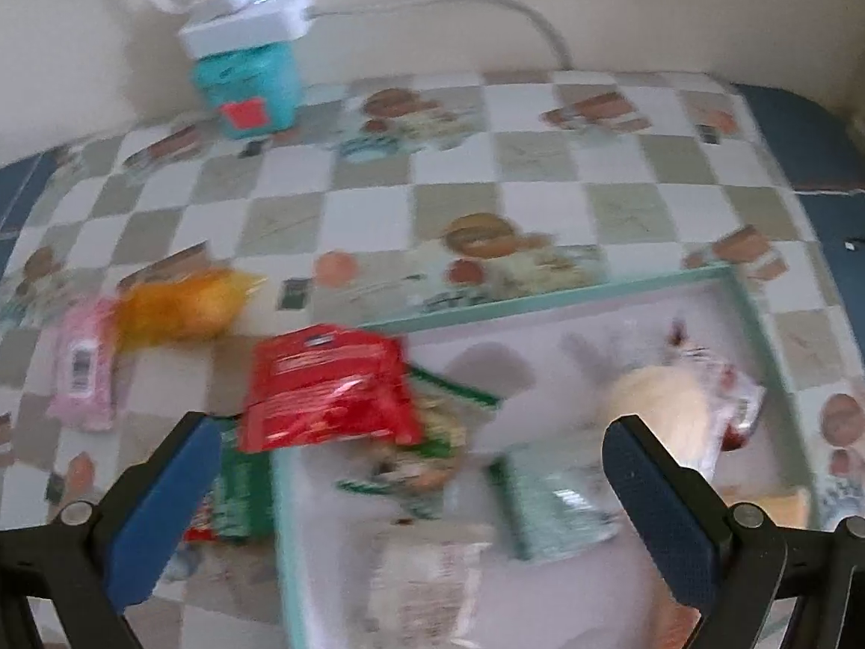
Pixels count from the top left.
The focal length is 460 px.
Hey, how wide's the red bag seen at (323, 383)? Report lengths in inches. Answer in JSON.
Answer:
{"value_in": 3.1}
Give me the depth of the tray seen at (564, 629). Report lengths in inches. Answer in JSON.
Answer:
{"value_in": 7.0}
